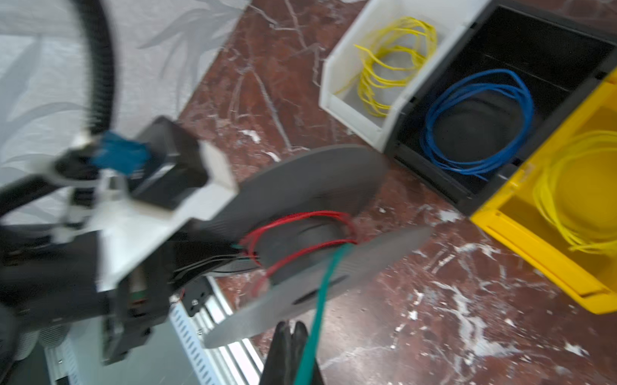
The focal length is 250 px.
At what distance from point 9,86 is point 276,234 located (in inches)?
22.64

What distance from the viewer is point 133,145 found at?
0.344ft

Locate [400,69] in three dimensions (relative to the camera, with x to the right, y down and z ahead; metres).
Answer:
(0.129, -0.166, 0.374)

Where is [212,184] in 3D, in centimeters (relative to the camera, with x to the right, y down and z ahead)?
(-4.9, -0.4, 12.5)

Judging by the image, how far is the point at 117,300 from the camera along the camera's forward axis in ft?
0.434

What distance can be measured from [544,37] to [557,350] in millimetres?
293

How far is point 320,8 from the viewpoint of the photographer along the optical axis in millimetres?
460

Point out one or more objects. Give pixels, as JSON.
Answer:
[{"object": "teal cable", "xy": [322, 312]}]

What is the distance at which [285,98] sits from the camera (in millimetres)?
463

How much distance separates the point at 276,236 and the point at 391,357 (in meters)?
0.247

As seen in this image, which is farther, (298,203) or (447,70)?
(447,70)

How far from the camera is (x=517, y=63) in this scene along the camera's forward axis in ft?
1.051

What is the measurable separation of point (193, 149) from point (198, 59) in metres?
0.599

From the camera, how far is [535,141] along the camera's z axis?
0.248 metres

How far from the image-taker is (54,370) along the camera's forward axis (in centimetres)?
63.7

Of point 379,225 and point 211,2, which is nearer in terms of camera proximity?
point 379,225

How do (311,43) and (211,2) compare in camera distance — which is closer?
(311,43)

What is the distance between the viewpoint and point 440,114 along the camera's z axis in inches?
13.87
